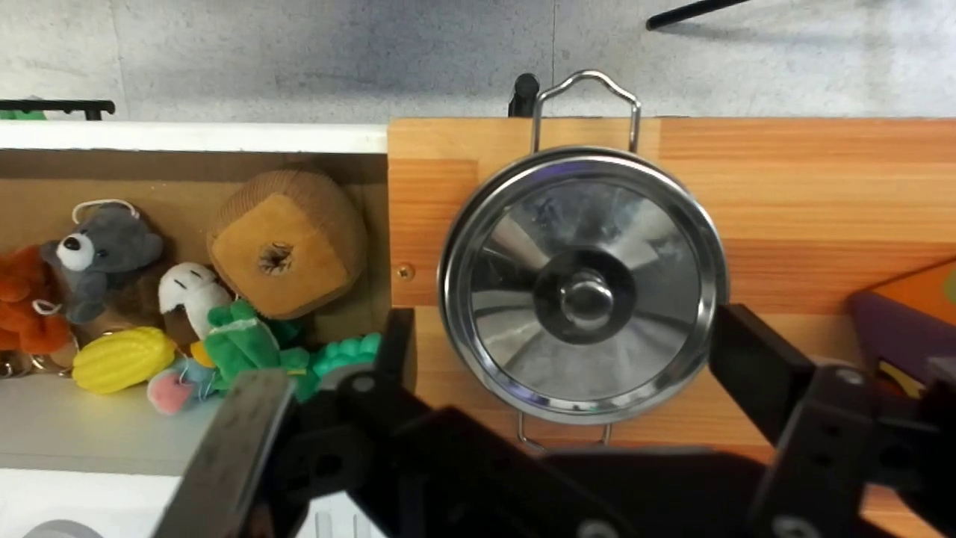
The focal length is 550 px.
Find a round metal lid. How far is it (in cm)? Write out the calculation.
Pixel: (598, 367)
Opposite edges: (494, 177), (672, 393)
Apparent size = √((672 − 494)² + (393 − 177)²) = 280 px
Actual size ≈ 10.6 cm
Depth = focal length × actual size ÷ apparent size = 550 × 10.6 ÷ 280 = 20.8 cm
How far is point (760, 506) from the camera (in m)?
0.072
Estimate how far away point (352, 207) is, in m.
0.296
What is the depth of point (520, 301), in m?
0.210
